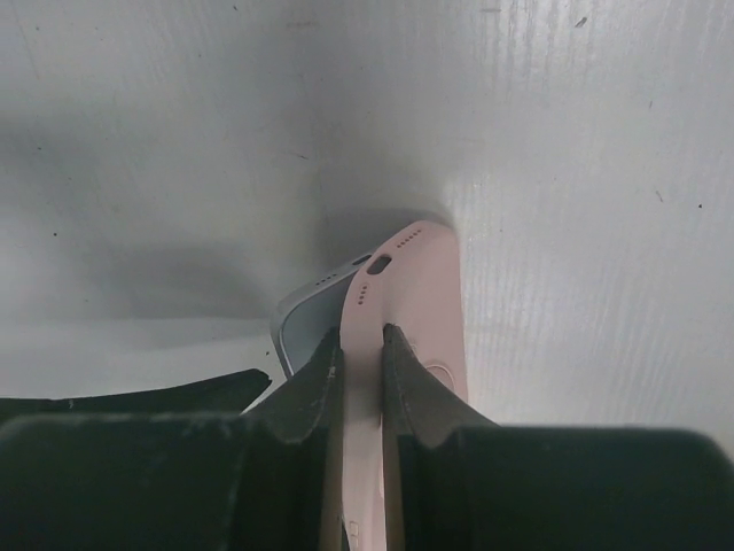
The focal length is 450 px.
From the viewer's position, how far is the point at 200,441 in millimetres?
33

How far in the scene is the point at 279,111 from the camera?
150 mm

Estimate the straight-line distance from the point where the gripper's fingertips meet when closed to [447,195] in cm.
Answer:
6.0

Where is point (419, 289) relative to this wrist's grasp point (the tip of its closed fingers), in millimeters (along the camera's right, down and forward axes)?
(20, -15, 13)

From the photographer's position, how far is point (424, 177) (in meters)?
0.161

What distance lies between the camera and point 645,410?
22.8cm

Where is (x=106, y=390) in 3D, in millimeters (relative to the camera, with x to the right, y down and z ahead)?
(-149, 62, 252)

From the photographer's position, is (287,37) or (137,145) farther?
(137,145)

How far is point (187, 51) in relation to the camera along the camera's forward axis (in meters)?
0.141

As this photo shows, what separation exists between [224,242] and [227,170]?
1.28 inches

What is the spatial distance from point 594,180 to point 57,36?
18.4 centimetres

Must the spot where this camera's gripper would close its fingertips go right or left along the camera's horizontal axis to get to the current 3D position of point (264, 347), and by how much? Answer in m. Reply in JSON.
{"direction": "left", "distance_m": 0.050}

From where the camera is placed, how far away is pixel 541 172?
0.156 meters

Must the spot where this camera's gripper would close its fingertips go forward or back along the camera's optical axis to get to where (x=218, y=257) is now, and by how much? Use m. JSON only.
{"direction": "forward", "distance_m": 0.040}

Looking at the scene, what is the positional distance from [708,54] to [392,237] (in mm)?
108

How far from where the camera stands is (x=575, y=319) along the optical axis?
195 millimetres

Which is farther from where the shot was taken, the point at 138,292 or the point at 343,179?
the point at 138,292

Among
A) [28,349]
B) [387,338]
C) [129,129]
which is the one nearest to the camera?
[387,338]

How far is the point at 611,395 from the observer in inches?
8.78

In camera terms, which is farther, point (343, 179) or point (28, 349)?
point (28, 349)

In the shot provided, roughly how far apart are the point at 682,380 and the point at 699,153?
0.119 meters

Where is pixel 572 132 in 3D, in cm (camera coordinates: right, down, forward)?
(6.8, -4.9, 14.7)

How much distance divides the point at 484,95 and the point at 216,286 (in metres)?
0.134

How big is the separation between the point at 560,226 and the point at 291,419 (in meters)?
0.134

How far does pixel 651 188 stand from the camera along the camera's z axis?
15.7 cm

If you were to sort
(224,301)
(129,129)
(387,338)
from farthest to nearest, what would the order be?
1. (224,301)
2. (129,129)
3. (387,338)

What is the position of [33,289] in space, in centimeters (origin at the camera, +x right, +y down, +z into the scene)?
(-15.8, 0.4, 20.9)
